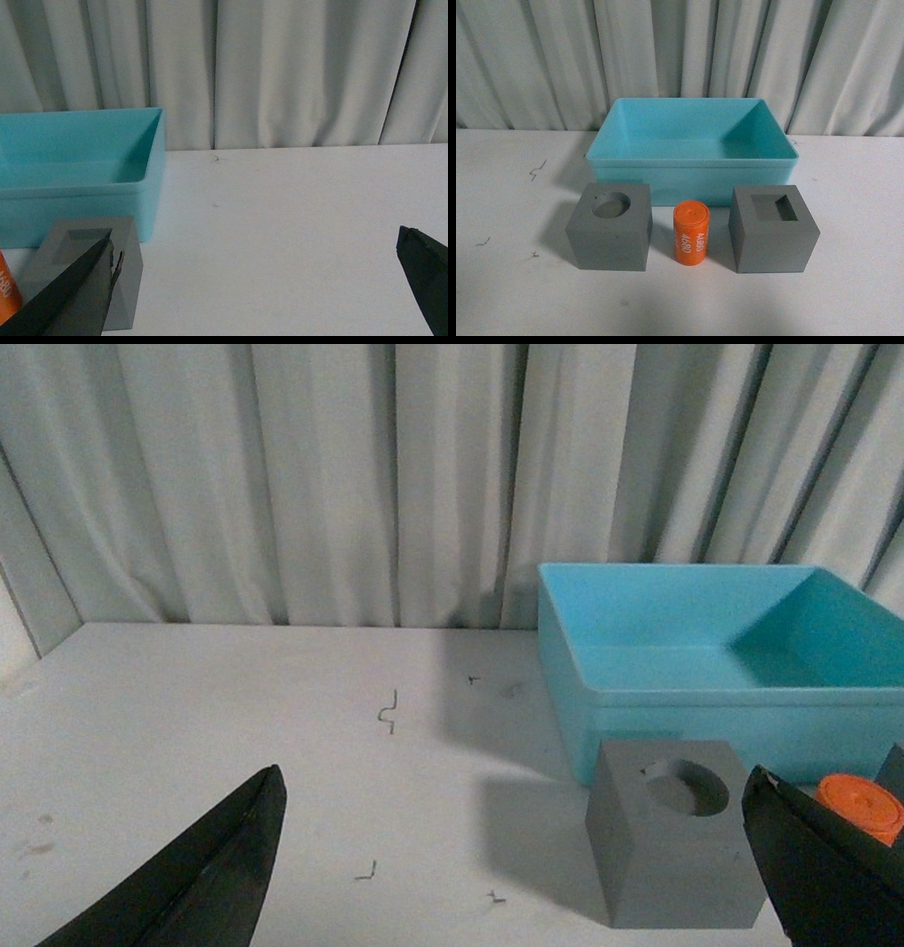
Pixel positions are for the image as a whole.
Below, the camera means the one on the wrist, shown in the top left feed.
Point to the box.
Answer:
[45, 202]

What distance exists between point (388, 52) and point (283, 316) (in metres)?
0.454

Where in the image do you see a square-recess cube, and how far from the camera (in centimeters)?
(122, 286), 33.4 centimeters

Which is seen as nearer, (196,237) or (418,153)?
(196,237)

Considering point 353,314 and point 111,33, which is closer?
point 353,314

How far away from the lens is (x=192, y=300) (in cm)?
39.7

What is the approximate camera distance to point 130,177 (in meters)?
0.604

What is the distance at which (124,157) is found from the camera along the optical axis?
0.645 metres

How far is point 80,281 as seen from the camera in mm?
79

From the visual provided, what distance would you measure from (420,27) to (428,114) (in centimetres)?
17.0

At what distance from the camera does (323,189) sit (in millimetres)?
577

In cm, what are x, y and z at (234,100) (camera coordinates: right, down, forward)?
(1.9, -12.0, 62.9)

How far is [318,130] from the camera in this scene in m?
0.694

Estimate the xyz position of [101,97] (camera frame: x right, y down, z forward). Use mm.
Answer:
(-222, -127, 630)

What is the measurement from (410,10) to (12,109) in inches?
27.00

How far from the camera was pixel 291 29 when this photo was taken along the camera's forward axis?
0.576 metres

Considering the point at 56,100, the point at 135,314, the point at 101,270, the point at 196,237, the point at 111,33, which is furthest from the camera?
the point at 56,100

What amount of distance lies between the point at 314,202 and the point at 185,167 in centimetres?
23.4

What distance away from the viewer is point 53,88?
0.618 meters
